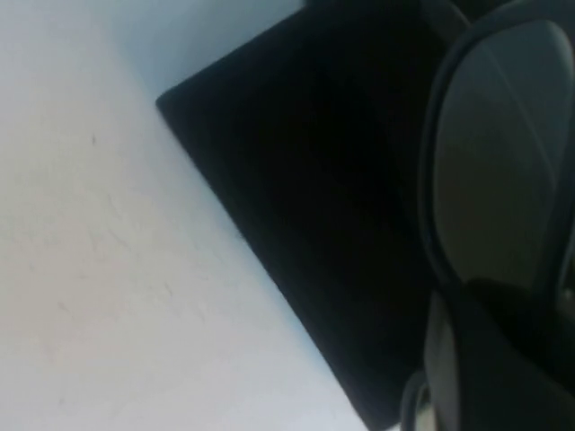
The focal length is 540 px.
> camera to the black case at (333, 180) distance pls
23.7 cm.
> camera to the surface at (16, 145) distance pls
23.8 cm.
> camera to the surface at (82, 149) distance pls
23.9 cm.
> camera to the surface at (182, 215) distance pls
24.7 cm.
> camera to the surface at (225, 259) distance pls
25.3 cm.
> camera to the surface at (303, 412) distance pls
26.9 cm.
